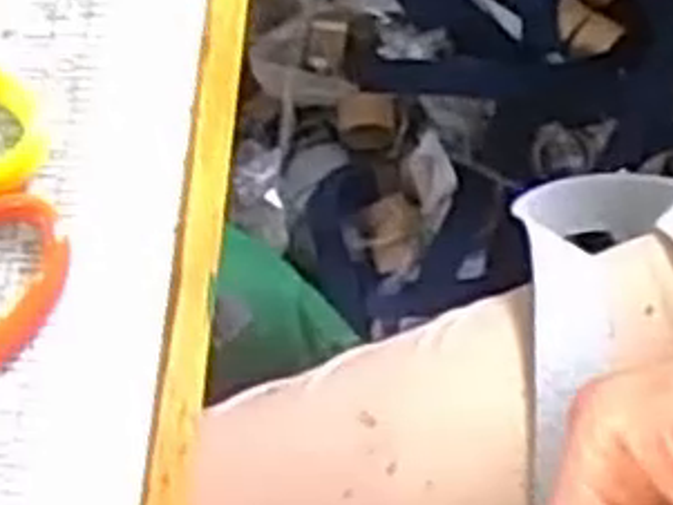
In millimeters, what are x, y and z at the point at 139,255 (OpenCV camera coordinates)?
(-49, 1, 359)

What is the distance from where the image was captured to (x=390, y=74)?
101.4 centimetres

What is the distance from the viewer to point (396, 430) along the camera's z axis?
1.617 feet

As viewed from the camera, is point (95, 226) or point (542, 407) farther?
point (542, 407)

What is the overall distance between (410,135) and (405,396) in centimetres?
53.3

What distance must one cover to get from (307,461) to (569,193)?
0.187 metres

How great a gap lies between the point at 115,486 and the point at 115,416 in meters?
0.016

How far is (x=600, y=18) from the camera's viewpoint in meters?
1.015

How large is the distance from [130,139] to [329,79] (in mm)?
665

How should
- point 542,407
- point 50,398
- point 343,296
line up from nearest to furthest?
point 50,398, point 542,407, point 343,296

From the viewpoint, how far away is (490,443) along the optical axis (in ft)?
1.585

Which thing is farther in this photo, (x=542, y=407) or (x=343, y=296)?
(x=343, y=296)

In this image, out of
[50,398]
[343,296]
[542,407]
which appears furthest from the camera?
[343,296]

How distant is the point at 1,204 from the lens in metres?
0.356

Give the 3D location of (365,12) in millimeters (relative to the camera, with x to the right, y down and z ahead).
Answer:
(21, -174, 1033)

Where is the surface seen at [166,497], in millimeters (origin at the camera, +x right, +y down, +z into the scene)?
(-41, 59, 351)

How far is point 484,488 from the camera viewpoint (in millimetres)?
481

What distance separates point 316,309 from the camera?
0.607m

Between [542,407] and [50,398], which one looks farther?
[542,407]

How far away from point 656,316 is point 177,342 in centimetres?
19.5

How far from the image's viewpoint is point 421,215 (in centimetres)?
99.9

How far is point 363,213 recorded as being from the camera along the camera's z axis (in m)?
1.013

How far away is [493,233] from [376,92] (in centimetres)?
12.8
